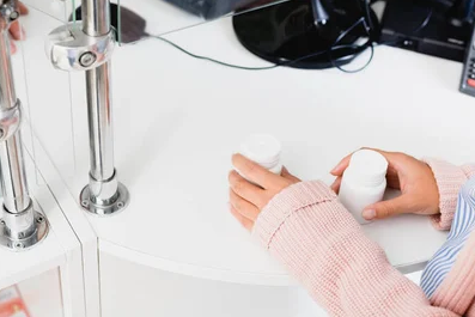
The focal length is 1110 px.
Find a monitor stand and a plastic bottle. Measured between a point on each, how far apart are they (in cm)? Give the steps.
Monitor stand: at (305, 30), depth ~ 182.7 cm
Plastic bottle: at (363, 182), depth ~ 148.1 cm
Gap across the image ~ 23.0 cm
Depth gap = 182.7 - 148.1 = 34.6 cm
Total distance = sqrt(gap across the image**2 + depth gap**2) = sqrt(23.0**2 + 34.6**2) = 41.5 cm
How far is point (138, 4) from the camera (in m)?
1.525
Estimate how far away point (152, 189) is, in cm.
153.1
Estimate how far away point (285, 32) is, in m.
1.821
